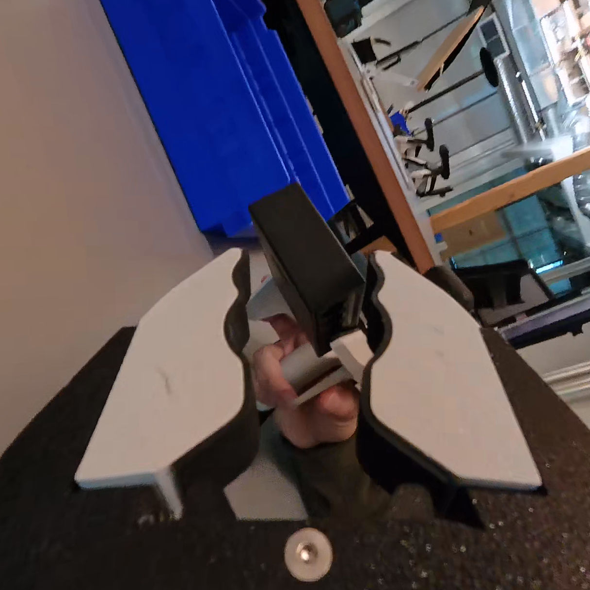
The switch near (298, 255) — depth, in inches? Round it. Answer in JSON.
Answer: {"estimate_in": 6}
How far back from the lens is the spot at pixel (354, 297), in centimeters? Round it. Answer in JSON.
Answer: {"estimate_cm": 16}
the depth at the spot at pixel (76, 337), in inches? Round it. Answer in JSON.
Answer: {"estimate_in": 9}
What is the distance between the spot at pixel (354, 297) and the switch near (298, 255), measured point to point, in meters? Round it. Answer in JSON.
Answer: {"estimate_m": 0.03}
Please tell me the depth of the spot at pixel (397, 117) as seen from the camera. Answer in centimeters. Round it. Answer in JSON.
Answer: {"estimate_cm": 331}
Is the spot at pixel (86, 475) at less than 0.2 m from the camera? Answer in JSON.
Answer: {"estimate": true}
